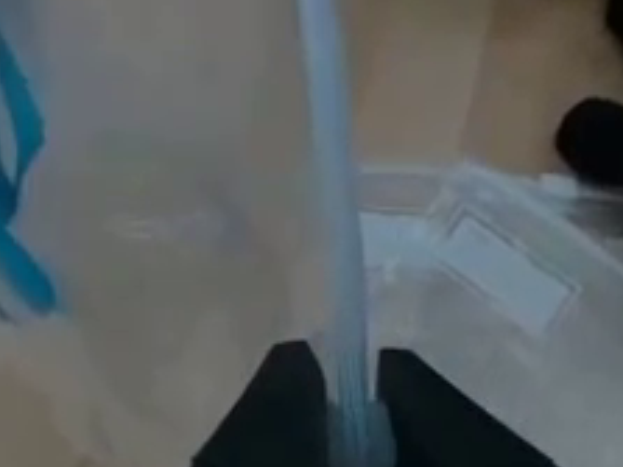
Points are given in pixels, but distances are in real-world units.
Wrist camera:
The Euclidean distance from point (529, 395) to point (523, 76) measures 14.7 centimeters.
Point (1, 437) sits 24.8 centimeters from the camera.
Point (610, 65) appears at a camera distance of 41.1 centimeters.
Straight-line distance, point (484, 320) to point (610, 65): 15.7 centimeters.
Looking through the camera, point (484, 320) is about 31.8 centimeters away.
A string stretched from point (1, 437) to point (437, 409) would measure 19.4 centimeters.
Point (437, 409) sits 8.7 centimeters from the camera.
